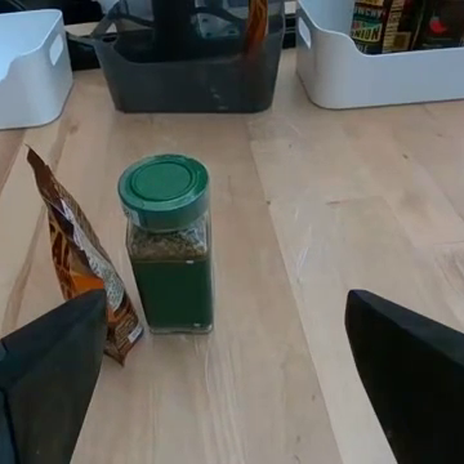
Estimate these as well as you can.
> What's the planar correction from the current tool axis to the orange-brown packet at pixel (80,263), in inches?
The alignment correction needed for the orange-brown packet at pixel (80,263) in the gripper's own frame is 2.3 in to the left and 0.9 in down.
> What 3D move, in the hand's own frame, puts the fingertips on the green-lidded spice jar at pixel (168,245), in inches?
The TCP reaches the green-lidded spice jar at pixel (168,245) after a tool-frame translation of 0.8 in to the left, 0.9 in down and 3.8 in forward.
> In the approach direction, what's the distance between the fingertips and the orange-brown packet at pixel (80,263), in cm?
I'd say 7.7 cm.
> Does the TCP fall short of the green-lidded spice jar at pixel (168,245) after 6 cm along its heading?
Yes.
